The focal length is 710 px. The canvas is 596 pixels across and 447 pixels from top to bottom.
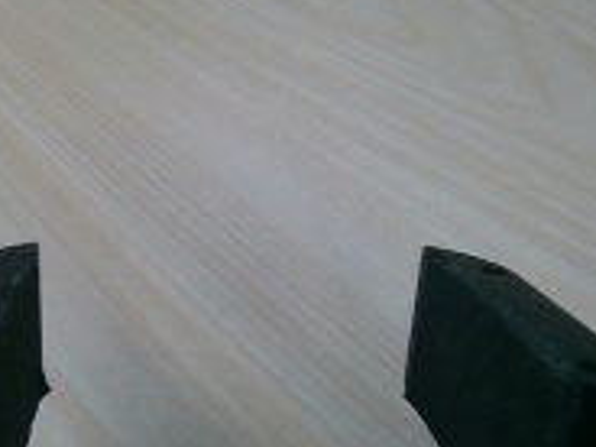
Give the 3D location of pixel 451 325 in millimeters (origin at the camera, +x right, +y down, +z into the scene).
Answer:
(19, 13, 94)

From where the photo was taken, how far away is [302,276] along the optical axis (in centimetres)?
15.3

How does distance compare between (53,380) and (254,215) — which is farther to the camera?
(254,215)

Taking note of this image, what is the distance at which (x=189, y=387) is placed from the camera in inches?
5.42

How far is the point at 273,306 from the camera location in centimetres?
14.9

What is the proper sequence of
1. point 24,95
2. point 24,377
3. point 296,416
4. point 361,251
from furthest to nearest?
point 24,95 → point 361,251 → point 296,416 → point 24,377

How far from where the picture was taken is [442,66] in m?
0.189

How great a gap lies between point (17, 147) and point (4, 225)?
0.080ft

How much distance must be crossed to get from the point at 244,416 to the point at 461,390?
5.5 cm

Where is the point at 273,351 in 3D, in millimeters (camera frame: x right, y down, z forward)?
(-5, 26, 143)

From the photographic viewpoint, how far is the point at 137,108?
0.180 metres

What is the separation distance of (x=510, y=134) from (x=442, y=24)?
0.040 meters

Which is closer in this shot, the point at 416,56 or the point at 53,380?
the point at 53,380

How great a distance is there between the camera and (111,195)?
16.4 centimetres

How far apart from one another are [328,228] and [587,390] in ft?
0.300

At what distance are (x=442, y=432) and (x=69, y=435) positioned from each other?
0.073m

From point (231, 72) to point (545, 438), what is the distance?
0.442ft

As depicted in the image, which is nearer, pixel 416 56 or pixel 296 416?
pixel 296 416

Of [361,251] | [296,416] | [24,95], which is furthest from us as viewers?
[24,95]

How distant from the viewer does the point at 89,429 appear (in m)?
0.132

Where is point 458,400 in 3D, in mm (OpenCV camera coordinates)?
(19, 22, 92)

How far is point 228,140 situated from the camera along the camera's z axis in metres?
0.174

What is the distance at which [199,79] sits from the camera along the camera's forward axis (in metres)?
0.186
